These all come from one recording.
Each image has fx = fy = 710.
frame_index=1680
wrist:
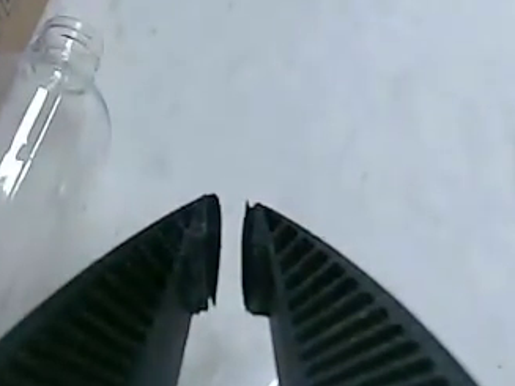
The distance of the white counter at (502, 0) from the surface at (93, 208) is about 0.147 meters.
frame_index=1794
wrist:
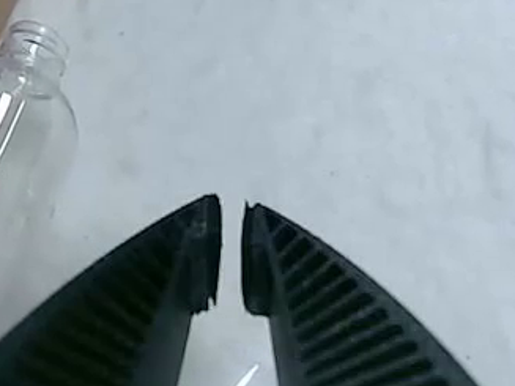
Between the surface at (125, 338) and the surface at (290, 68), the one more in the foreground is the surface at (125, 338).
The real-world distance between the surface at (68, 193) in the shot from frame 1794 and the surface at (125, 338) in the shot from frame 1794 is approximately 0.099 meters.
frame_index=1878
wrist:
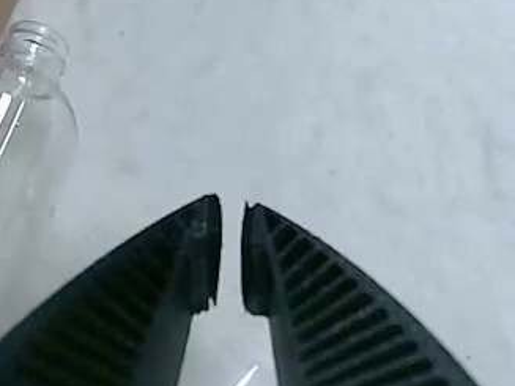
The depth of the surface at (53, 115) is 0.206 meters.
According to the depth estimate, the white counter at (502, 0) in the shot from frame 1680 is 0.231 meters from the camera.
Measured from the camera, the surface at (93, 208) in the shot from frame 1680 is 0.190 meters away.
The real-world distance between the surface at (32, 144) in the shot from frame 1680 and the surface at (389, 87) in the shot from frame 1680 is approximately 0.105 meters.
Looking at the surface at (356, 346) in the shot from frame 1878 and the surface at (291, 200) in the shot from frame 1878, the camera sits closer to the surface at (356, 346) in the shot from frame 1878.
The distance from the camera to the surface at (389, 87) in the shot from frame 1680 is 0.210 meters.
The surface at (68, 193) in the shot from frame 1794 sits 0.193 meters from the camera.
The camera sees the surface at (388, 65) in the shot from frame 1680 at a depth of 0.215 meters.
